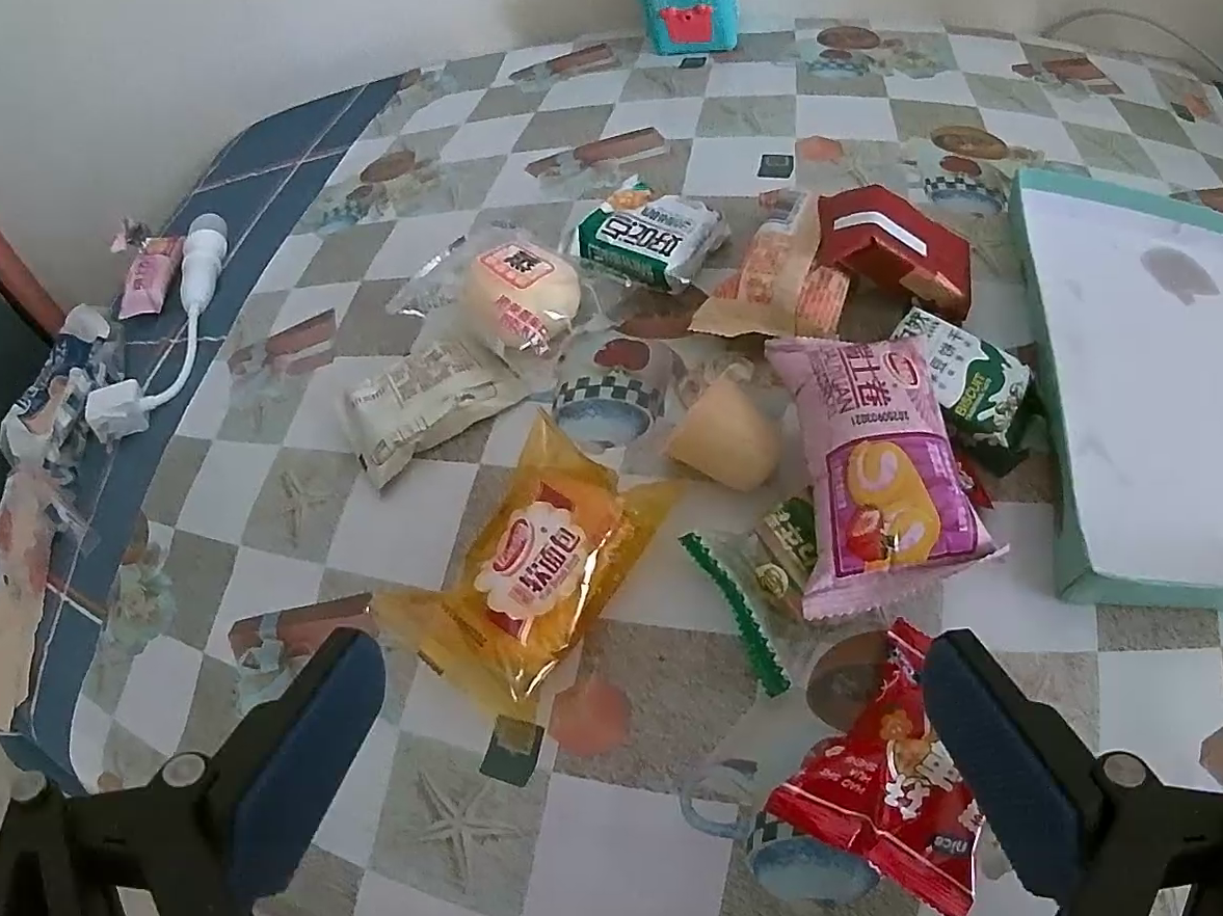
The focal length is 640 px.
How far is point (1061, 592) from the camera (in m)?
0.20
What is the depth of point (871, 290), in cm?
29.4
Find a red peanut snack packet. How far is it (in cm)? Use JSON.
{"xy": [885, 795], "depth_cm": 15.1}
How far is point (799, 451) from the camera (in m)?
0.26
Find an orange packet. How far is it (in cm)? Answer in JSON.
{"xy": [561, 542], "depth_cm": 21.1}
